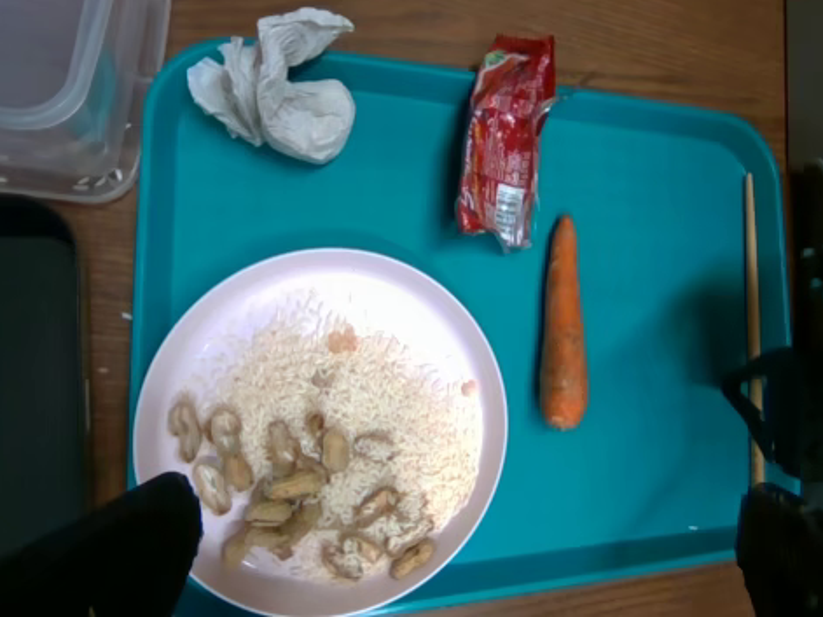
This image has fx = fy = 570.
If you compare the tray at [621, 488] and the white plate at [373, 291], the one nearest the gripper jaws is the white plate.
Relative to the jaws, the side-to-side position of the red crinkled snack wrapper at [512, 91] is 2.6 cm to the right.
The approach-axis offset between the TCP and the red crinkled snack wrapper at [512, 91] is 28.9 cm.
